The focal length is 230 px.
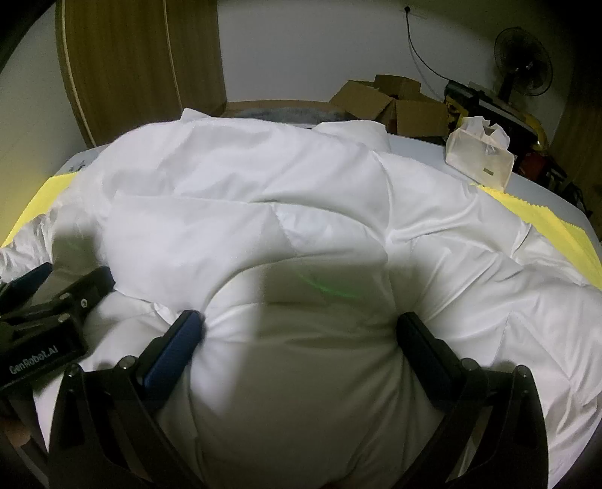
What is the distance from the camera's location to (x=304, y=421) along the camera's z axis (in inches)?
2.44

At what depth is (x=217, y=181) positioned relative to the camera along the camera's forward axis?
0.120m

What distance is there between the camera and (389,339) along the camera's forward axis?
92mm

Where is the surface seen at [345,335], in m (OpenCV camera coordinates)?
(0.018, 0.037, 0.088)

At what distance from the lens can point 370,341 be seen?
0.292ft

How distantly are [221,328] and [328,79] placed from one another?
1375mm

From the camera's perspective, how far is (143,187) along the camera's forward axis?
0.382 feet

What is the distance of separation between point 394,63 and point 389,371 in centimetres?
140.1

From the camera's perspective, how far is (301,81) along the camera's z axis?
1073 millimetres

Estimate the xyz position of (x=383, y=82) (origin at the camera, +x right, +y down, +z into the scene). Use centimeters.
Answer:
(40.7, -80.0, 86.1)

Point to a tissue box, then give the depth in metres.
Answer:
(482,162), 0.198 metres

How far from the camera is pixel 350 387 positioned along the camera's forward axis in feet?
0.239

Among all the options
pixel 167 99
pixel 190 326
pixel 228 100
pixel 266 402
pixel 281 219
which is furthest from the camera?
pixel 228 100

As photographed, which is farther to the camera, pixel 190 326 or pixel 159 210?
pixel 159 210

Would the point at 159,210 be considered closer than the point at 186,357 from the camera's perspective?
No

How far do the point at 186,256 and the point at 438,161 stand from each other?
11.47 inches

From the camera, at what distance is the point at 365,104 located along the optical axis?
777 millimetres

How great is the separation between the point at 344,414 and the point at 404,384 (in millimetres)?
29
